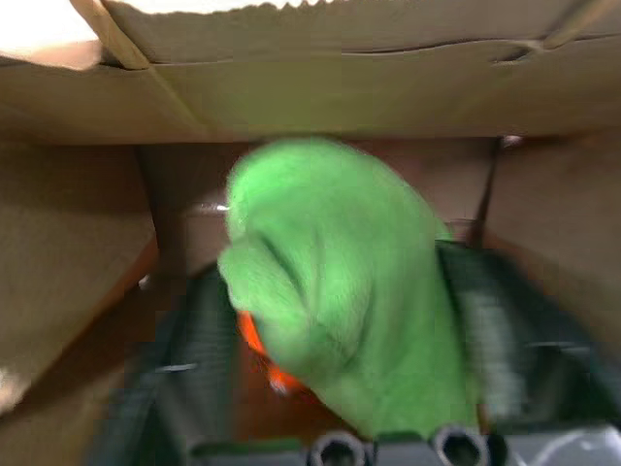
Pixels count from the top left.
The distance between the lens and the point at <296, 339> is 77 mm.
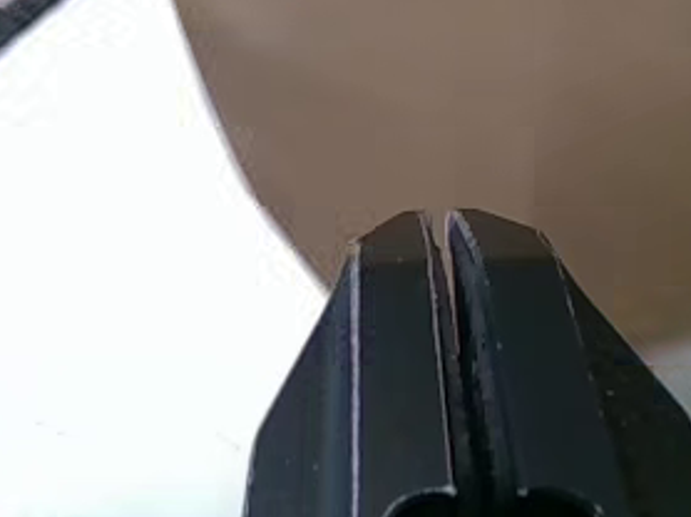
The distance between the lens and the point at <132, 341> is 274 mm.
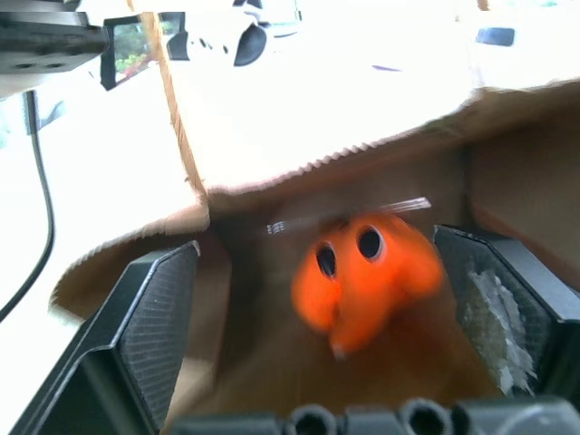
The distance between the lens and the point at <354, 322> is 172 mm.
